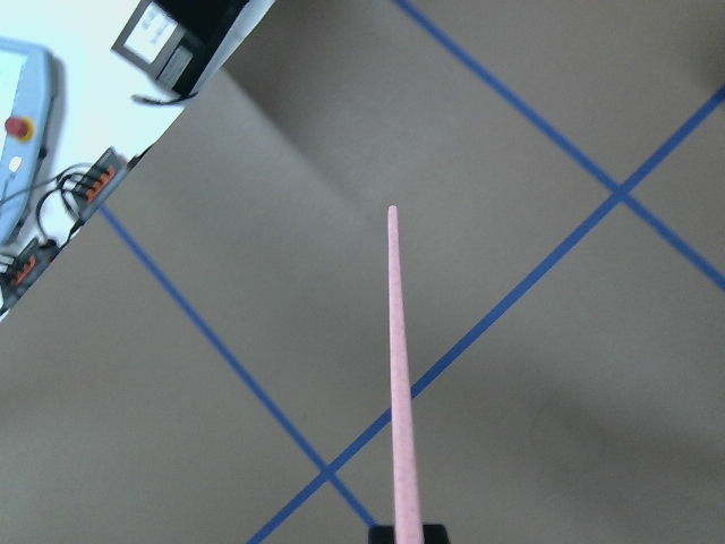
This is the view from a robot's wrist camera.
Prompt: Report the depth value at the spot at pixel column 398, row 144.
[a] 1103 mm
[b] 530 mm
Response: [b] 530 mm

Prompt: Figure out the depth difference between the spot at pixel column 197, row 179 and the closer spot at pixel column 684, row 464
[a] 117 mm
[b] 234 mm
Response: [a] 117 mm

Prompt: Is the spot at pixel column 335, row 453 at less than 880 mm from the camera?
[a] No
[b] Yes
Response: [b] Yes

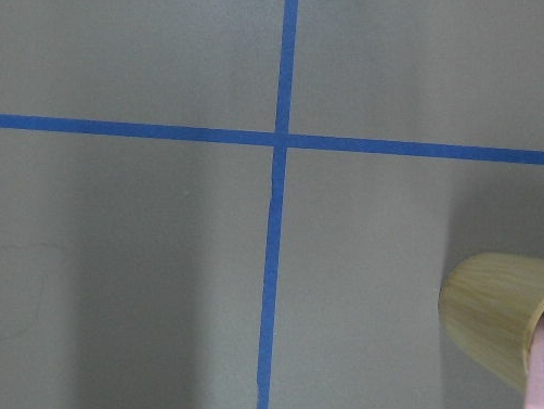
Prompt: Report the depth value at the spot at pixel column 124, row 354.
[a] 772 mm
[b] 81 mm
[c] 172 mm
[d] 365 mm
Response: [d] 365 mm

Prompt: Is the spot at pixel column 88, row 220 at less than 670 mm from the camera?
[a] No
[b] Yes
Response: [b] Yes

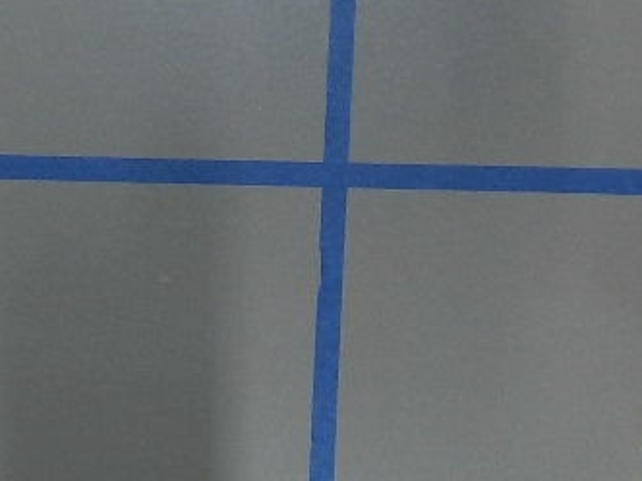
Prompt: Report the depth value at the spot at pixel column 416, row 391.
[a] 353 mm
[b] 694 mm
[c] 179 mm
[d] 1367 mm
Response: [a] 353 mm

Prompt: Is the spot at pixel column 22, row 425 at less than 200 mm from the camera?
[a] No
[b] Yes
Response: [a] No

